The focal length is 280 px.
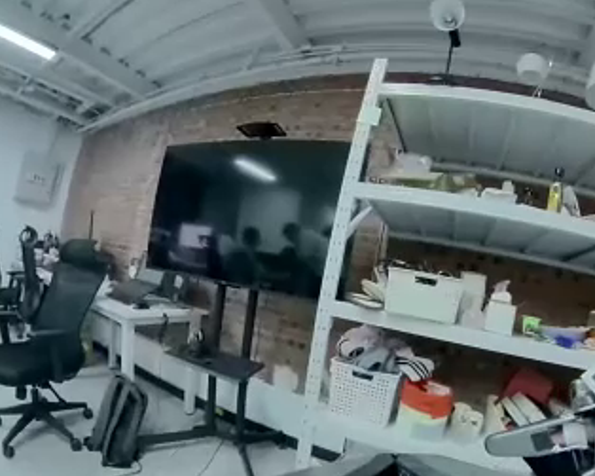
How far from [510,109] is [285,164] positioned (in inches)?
37.88

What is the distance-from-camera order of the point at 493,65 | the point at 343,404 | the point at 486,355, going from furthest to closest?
the point at 493,65 > the point at 486,355 > the point at 343,404

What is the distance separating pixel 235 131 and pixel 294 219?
134.6cm

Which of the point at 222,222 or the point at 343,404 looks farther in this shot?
the point at 222,222

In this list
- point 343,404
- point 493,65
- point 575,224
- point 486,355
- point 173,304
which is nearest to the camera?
point 575,224

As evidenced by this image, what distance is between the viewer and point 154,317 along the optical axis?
165.6cm

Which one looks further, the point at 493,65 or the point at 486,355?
the point at 493,65

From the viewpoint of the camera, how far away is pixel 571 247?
2.607ft

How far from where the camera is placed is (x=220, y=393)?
6.389ft

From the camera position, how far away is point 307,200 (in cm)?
131.1

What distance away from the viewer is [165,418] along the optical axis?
1784mm

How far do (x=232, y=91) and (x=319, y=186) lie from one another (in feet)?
5.612

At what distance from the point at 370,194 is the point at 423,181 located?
0.220 m

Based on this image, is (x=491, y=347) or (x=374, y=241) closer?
(x=491, y=347)

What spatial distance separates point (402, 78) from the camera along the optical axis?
1773 millimetres

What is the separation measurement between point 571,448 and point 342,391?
2.821ft

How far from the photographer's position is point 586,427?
4.96 inches

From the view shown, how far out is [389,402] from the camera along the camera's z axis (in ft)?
2.681

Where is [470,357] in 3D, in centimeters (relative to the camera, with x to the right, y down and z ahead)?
(88.4, 60.8, 120.3)

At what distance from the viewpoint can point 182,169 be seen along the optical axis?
5.534ft

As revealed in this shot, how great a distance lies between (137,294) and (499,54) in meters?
2.552

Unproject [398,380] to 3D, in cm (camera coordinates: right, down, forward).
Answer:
(32.0, 47.3, 83.1)

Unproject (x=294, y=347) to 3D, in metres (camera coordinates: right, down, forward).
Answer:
(-0.043, 0.679, 1.746)
